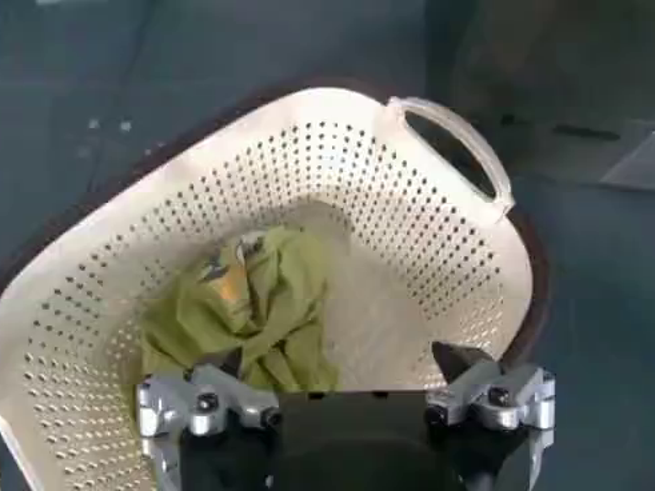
distance camera to the cream perforated basket seen at column 455, row 252 - 39.9 cm
point column 368, row 307 distance from the cream perforated basket seen at column 455, row 252 - 12.9 cm
closest between point column 131, row 220 and point column 368, row 307 - point column 131, row 220
point column 384, row 31 distance to camera - 75.8 cm
point column 259, row 164 depth - 42.3 cm
camera-to-point column 200, row 248 distance - 44.6 cm
